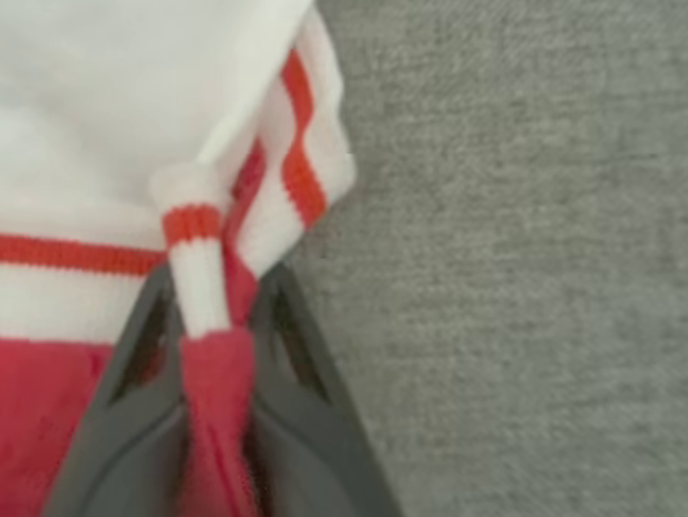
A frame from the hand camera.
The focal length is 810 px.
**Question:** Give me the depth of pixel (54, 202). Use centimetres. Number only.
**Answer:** 9.9

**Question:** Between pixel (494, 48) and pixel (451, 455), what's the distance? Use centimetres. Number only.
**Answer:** 5.1

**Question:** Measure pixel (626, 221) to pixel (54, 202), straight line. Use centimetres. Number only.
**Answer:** 7.1

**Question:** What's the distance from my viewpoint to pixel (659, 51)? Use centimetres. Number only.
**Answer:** 10.9

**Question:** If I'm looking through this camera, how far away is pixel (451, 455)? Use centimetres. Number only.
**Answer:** 10.2

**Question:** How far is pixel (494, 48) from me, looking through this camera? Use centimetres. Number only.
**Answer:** 10.8

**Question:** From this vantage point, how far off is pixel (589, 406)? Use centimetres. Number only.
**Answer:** 10.4

